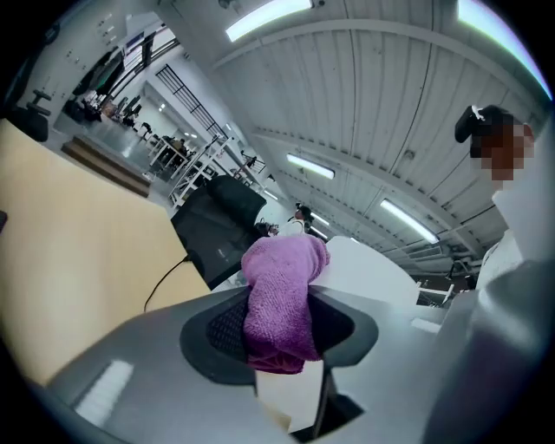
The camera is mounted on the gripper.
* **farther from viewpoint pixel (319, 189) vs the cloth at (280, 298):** Pixel (319, 189).
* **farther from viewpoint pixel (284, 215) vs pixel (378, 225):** Pixel (284, 215).
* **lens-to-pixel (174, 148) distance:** 2.62 m.
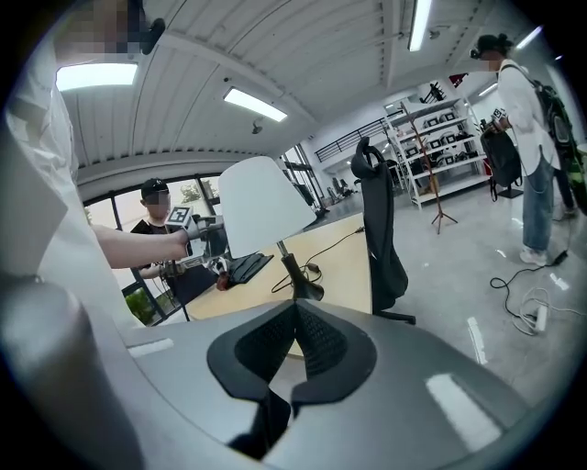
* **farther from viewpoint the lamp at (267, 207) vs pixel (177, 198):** Pixel (177, 198).
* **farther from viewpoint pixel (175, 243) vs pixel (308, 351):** Pixel (175, 243).
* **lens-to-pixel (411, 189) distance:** 2.53 m.
